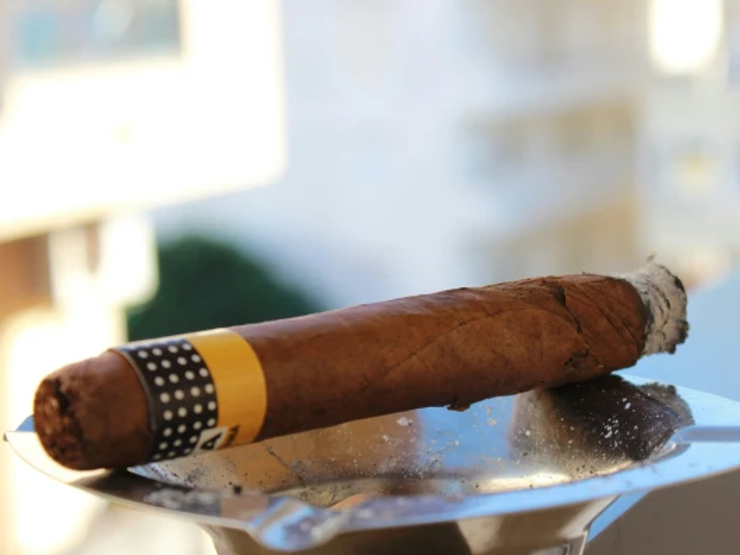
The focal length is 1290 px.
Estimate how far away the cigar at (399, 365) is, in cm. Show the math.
Edges: (33, 423), (688, 303)
Actual size ≈ 14.7 cm
Size in the image = sqrt((688 - 33)^2 + (423 - 303)^2) = 666 px
Depth = focal length * actual size / size in the image = 1290 * 14.7 / 666 = 28.5 cm
